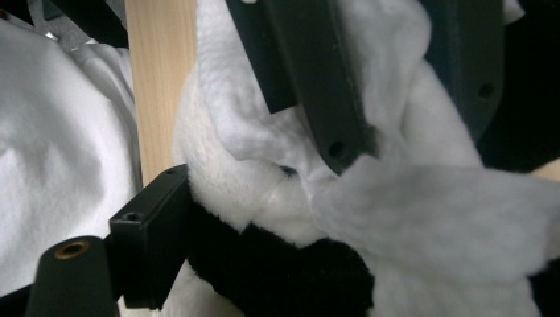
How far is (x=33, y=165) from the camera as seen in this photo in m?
0.268

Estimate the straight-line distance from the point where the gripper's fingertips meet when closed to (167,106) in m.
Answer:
0.161

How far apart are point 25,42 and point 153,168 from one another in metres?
0.223

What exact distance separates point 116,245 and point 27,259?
29.1 centimetres

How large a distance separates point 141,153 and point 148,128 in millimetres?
21

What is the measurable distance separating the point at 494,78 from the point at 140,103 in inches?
9.64

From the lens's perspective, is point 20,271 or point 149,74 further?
point 20,271

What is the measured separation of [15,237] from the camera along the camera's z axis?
262 millimetres

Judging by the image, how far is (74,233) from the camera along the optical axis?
285 millimetres

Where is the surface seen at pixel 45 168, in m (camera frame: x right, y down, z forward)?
(-0.225, 0.009, 0.274)

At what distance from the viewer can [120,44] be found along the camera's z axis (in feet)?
1.613

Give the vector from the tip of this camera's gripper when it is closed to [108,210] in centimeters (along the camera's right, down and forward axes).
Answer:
(-18.3, 4.6, 17.9)

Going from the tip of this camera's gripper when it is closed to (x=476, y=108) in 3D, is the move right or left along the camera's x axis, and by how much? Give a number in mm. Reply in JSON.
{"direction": "right", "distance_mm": 21}

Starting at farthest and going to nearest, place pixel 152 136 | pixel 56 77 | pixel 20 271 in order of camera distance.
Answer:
pixel 56 77
pixel 20 271
pixel 152 136

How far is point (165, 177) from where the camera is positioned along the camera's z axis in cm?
9.3

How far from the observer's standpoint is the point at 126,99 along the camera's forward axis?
1.100 feet

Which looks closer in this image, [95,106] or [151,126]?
[151,126]

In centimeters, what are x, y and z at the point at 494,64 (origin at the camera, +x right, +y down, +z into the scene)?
(3.0, -1.3, 4.0)

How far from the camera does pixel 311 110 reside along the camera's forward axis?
0.130ft

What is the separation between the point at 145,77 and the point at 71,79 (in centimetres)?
13.8

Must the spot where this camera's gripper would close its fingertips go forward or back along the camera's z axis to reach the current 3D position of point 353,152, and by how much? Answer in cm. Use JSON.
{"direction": "back", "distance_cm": 6.8}

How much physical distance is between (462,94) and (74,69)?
383 mm

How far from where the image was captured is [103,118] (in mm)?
308

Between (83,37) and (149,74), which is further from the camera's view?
(83,37)

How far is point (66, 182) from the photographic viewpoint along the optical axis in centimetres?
28.3

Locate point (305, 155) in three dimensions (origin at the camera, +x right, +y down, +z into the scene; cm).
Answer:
(0.5, -0.1, 5.6)

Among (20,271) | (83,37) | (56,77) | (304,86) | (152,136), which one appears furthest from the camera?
(83,37)
